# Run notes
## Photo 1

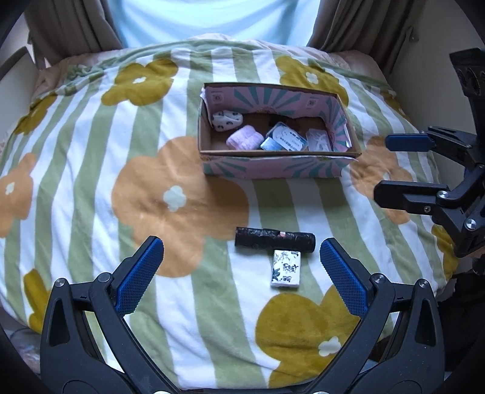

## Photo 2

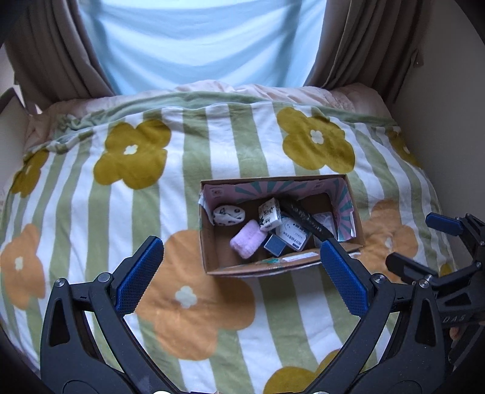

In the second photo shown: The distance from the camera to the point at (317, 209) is 437 mm.
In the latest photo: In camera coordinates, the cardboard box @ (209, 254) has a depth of 323 mm.
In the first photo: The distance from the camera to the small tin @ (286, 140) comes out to 394 mm.
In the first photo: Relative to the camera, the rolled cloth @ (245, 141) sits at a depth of 373 mm.
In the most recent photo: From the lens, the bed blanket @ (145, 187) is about 421 mm away.
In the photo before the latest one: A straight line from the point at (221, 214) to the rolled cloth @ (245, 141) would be 152 mm long.
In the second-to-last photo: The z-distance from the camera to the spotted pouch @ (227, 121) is 385 mm.
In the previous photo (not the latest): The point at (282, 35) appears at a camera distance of 783 mm.
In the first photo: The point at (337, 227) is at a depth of 354 mm.
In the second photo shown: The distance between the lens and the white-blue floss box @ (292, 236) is 386 mm.
